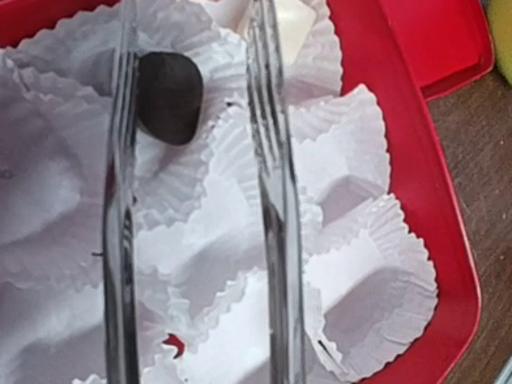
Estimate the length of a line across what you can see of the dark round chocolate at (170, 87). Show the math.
Physical size ~ 3.3 cm
Endpoints: (170, 52), (170, 144)
Apparent size = 144 - 52 = 92 px
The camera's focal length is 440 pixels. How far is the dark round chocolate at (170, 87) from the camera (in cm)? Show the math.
Depth = focal length * physical size / apparent size = 440 * 3.3 / 92 = 15.8 cm
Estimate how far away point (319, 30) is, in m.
0.173
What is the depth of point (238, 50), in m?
0.158
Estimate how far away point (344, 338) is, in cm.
19.1
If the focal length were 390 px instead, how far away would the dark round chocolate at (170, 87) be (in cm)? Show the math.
Depth = focal length * physical size / apparent size = 390 * 3.3 / 92 = 14.0 cm
